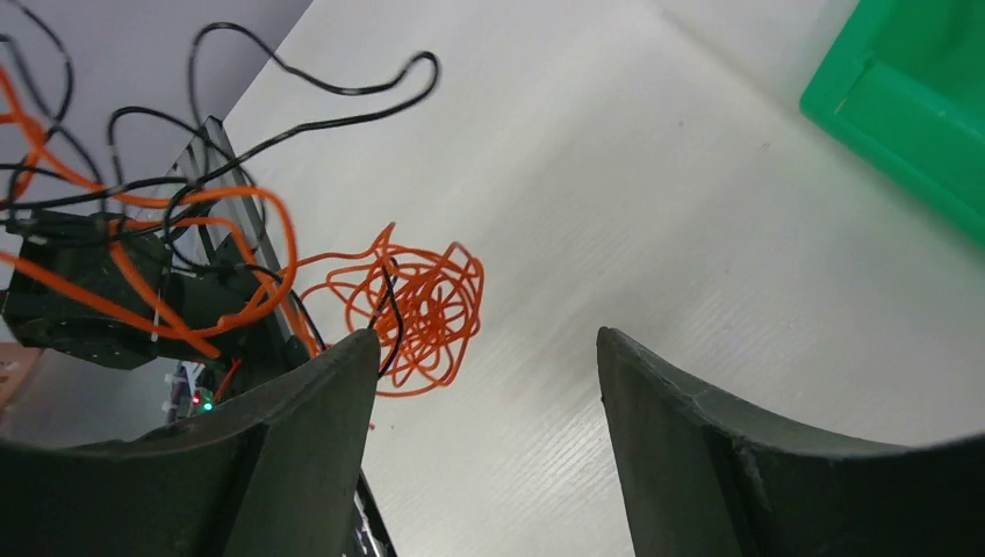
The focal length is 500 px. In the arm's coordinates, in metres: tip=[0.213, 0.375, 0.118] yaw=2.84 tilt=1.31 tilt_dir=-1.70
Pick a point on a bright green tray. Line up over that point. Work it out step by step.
Bright green tray: at (893, 98)
Going straight down, the gripper lands at: (611, 388)
Gap right in the image ≈ 0.122 m
Gap up in the image ≈ 0.079 m
Image right, in the arm's axes = (cos(yaw), sin(yaw)) = (cos(2.84), sin(2.84)) = (-0.955, 0.297)
Image up, in the arm's axes = (-sin(yaw), cos(yaw)) = (-0.297, -0.955)
Move = gap right × image right + gap up × image up = 0.122 × (-0.955, 0.297) + 0.079 × (-0.297, -0.955) = (-0.140, -0.039) m
Goal = tip + move = (0.213, 0.375) + (-0.140, -0.039) = (0.073, 0.336) m
Length of the move = √((-0.140)² + (-0.039)²) = 0.145 m
Lined up already (within 0.02 m)? 0.145 ≥ 0.02, so no
